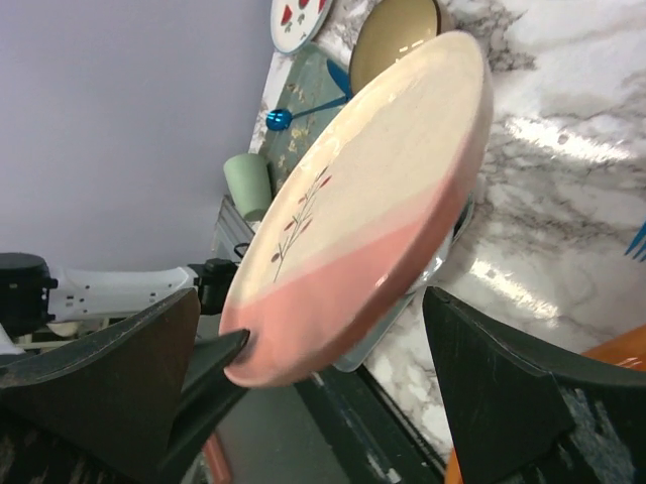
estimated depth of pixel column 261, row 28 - 77cm
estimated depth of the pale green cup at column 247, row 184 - 69cm
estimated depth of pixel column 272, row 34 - 74cm
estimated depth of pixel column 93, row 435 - 8cm
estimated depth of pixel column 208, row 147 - 84cm
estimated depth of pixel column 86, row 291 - 52cm
